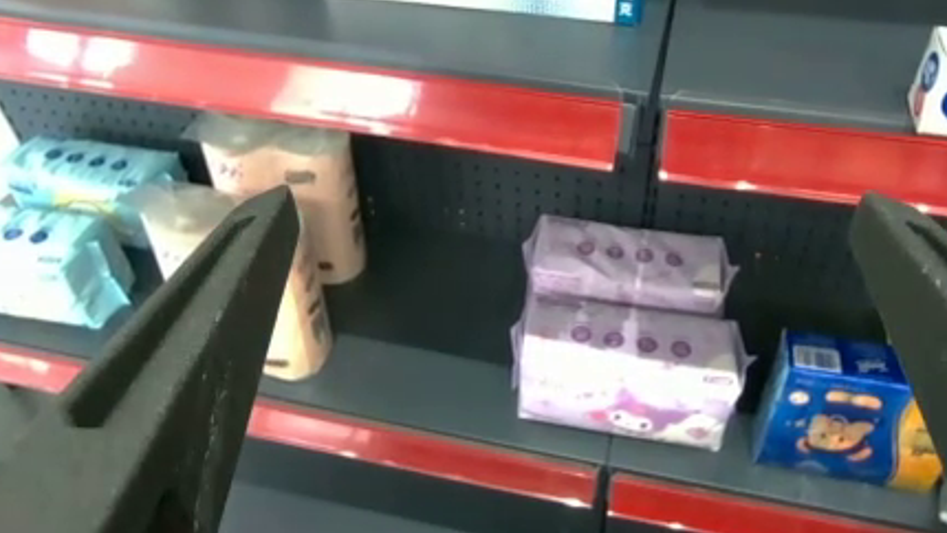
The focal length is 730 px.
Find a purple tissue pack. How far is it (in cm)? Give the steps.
Pixel: (626, 327)
Edges: (513, 352), (744, 389)
Size in the image = sqrt((744 - 513)^2 + (389 - 352)^2) = 234 px
Physical size: about 20.8 cm
Depth = focal length * physical size / size in the image = 730 * 20.8 / 234 = 64.9 cm
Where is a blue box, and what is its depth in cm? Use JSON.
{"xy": [833, 412], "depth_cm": 61.9}
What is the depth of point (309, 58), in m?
0.437
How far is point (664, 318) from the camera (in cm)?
69.3
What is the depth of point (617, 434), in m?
0.702
